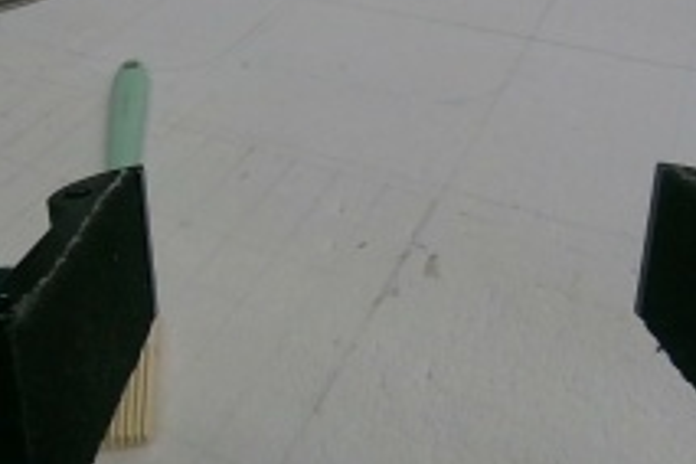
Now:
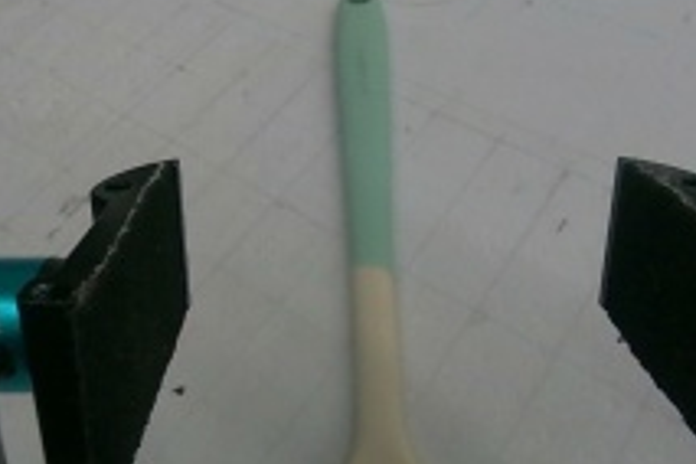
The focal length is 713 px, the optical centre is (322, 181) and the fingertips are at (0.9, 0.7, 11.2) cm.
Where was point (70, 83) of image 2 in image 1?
out of view
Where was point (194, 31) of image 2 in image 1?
[15, 93]
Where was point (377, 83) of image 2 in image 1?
[138, 112]
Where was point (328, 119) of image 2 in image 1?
[103, 134]
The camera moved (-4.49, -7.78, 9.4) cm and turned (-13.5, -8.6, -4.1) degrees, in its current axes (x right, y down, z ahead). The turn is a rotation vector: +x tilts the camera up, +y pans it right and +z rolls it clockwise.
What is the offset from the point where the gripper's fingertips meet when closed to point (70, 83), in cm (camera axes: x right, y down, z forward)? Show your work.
In image 1: out of view, so can't triangulate
Depth by eye ~ 22.3 cm
Right of the camera = (x - centre x) * depth / focal length = (70 - 322) * 22.3 / 713 = -7.9 cm
Down from the camera = (y - centre y) * depth / focal length = (83 - 181) * 22.3 / 713 = -3.1 cm
Offset = (right, down, depth) - fingertips = (-7.9, -3.1, 22.3) - (0.9, 0.7, 11.2) = (-8.8, -3.8, 11.1) cm
Between the fingers? no
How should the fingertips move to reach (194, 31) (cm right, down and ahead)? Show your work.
In image 1: (15, 93)
Lens distortion: small
With the camera's turn undone = (15, 93) rotated by (13.5, 8.6, 4.1) degrees = (134, -95)
Shift in y = -95 - 31 = -126 px
Pixels from centre = -95 - 181 = -276 px
Depth = (focal length * move down - pixels from centre * move ahead) / shift = (713 * (-7.78) - (-276) * 9.4) / (-126) = (-5547.14 - (-2594.4)) / (-126) = -2952.74 / (-126) = 23.4 cm
Right of the camera = (x - centre x) * depth / focal length = (194 - 322) * 23.4 / 713 = -4.2 cm
Down from the camera = (y - centre y) * depth / focal length = (31 - 181) * 23.4 / 713 = -4.9 cm
Offset = (right, down, depth) - fingertips = (-4.2, -4.9, 23.4) - (0.9, 0.7, 11.2) = (-5.1, -5.6, 12.2) cm
Between the fingers? no
